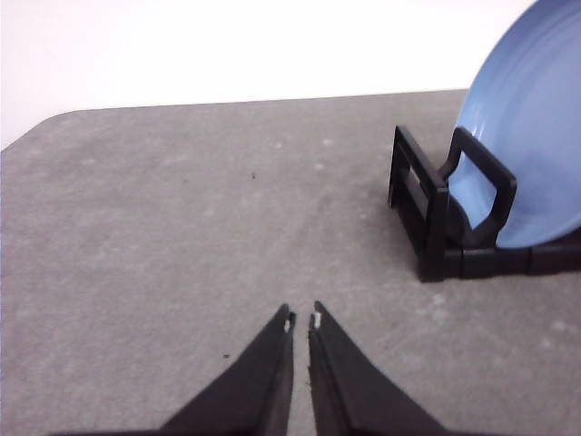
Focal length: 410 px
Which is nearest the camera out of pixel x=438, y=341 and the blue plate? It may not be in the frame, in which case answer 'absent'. Looks like pixel x=438, y=341.
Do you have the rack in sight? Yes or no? Yes.
